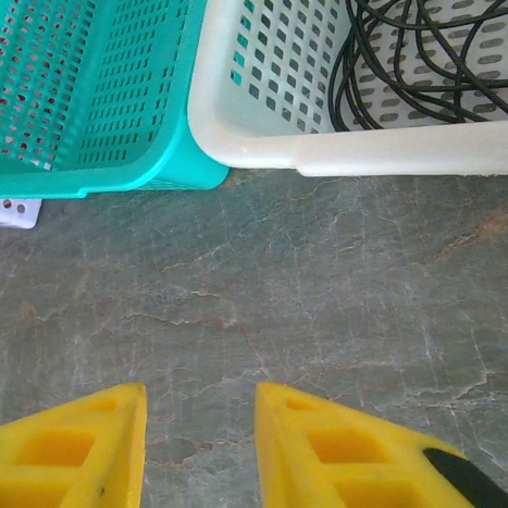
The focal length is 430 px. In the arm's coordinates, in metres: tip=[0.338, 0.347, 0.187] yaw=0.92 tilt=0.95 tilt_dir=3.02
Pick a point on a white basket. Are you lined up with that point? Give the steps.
White basket: at (392, 149)
Where the gripper would land, going straight down: (384, 392)
Offset right in the picture: about 0.037 m
Offset up in the picture: about 0.080 m
Picture right, in the arm's axes = (cos(yaw), sin(yaw)) = (cos(0.92), sin(0.92)) = (0.606, 0.796)
Picture up, in the arm's axes = (-sin(yaw), cos(yaw)) = (-0.796, 0.606)
Move = offset right * picture right + offset up * picture up = 0.037 * (0.606, 0.796) + 0.080 * (-0.796, 0.606) = (-0.041, 0.078) m
Target = tip + move = (0.338, 0.347) + (-0.041, 0.078) = (0.297, 0.425) m
Length of the move = sqrt((-0.041)^2 + 0.078^2) = 0.088 m
Lined up (within 0.02 m)? 0.088 >= 0.02, so no
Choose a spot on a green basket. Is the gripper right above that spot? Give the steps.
Green basket: at (66, 84)
Where the gripper would land, going straight down: (384, 392)
Offset right in the picture: about -0.255 m
Offset up in the picture: about 0.291 m
Picture right, in the arm's axes = (cos(yaw), sin(yaw)) = (cos(0.92), sin(0.92)) = (0.606, 0.796)
Picture up, in the arm's axes = (-sin(yaw), cos(yaw)) = (-0.796, 0.606)
Move = offset right * picture right + offset up * picture up = -0.255 * (0.606, 0.796) + 0.291 * (-0.796, 0.606) = (-0.386, -0.027) m
Target = tip + move = (0.338, 0.347) + (-0.386, -0.027) = (-0.048, 0.320) m
Length of the move = sqrt((-0.386)^2 + (-0.027)^2) = 0.387 m
Lined up (within 0.02 m)? 0.387 >= 0.02, so no
